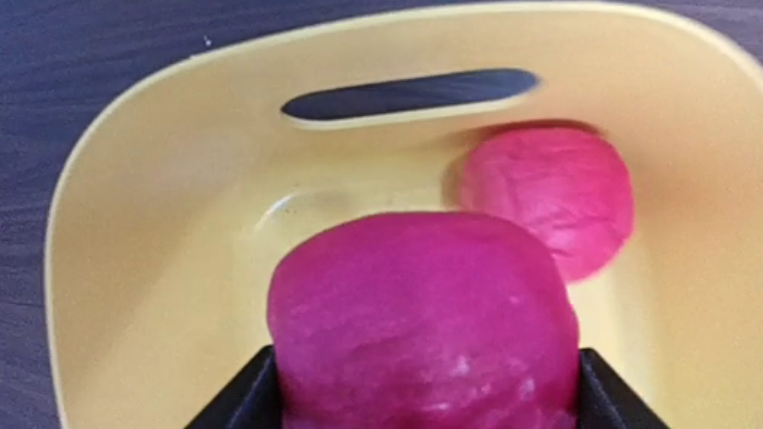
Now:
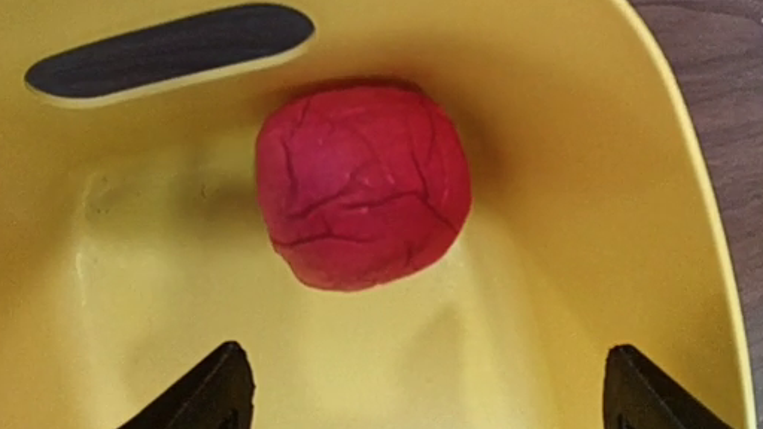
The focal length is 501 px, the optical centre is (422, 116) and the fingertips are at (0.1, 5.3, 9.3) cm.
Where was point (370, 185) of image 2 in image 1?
[574, 211]
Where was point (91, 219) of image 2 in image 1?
[277, 217]
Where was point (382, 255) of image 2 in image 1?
[578, 265]
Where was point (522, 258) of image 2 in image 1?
[653, 267]
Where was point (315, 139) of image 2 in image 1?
[531, 170]
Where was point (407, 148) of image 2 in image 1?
[600, 183]
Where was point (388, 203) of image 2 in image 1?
[586, 226]
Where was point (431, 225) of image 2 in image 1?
[610, 244]
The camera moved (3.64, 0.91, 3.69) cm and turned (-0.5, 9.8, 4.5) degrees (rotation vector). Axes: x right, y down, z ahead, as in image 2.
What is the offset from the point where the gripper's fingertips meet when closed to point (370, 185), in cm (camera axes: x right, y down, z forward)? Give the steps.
In image 1: (574, 211)
Lens distortion: small
With the camera's turn undone = (574, 211) rotated by (0.5, -9.8, -4.5) degrees = (491, 195)
Shift in x = 491 - 370 = 121 px
Pixels from centre = 491 - 422 = 69 px
Depth = (focal length * move right - pixels from centre * move ahead) / shift = (501 * 3.64 - 69 * 3.69) / 121 = (1823.64 - 254.61) / 121 = 1569.03 / 121 = 13.0 cm
Right of the camera = (x - centre x) * depth / focal length = (370 - 422) * 13.0 / 501 = -1.3 cm
Down from the camera = (y - centre y) * depth / focal length = (185 - 116) * 13.0 / 501 = 1.8 cm
From the fingertips = (right, down, depth) - fingertips = (-1.3, 1.8, 13.0) - (0.1, 5.3, 9.3) = (-1.4, -3.5, 3.7) cm
Between the fingers? no
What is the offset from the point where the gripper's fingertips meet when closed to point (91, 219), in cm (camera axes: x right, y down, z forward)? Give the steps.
In image 1: (277, 217)
Lens distortion: too large to triangulate
Estimated depth: about 16.9 cm
Right of the camera: about -13.3 cm
Down from the camera: about 4.1 cm
From the fingertips = (right, down, depth) - fingertips = (-13.3, 4.1, 16.9) - (0.1, 5.3, 9.3) = (-13.4, -1.2, 7.6) cm
Between the fingers? no
